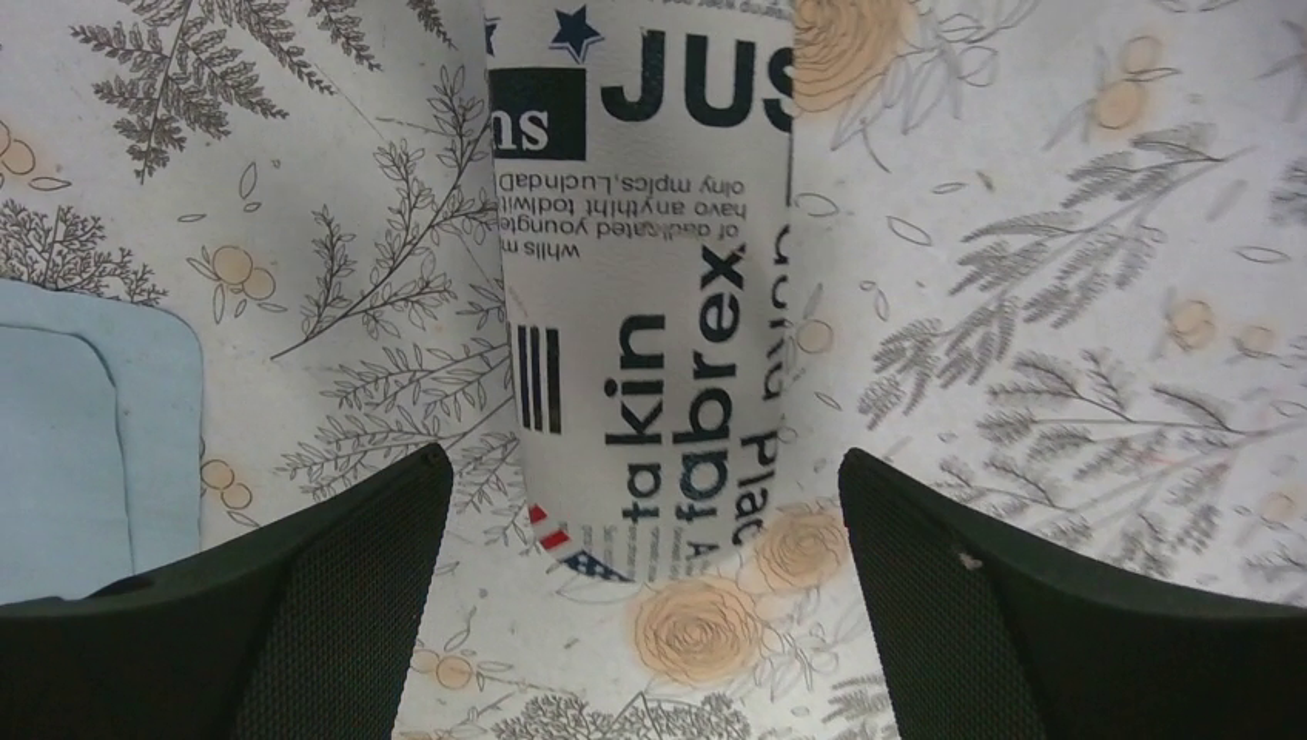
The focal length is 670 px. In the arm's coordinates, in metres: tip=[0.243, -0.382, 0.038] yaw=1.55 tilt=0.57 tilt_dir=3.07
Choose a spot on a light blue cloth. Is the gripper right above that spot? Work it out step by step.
Light blue cloth: pixel (65, 538)
Spot straight below the gripper: (647, 460)
Error right in the image ≈ -0.167 m
Error up in the image ≈ -0.039 m
Image right, in the arm's axes = (cos(yaw), sin(yaw)) = (cos(1.55), sin(1.55)) = (0.021, 1.000)
Image up, in the arm's axes = (-sin(yaw), cos(yaw)) = (-1.000, 0.021)
Move = error right × image right + error up × image up = -0.167 × (0.021, 1.000) + (-0.039) × (-1.000, 0.021) = (0.035, -0.168) m
Goal = tip + move = (0.243, -0.382) + (0.035, -0.168) = (0.278, -0.550) m
Length of the move = √(0.035² + (-0.168)²) = 0.172 m
Lined up (within 0.02 m)? 0.172 ≥ 0.02, so no
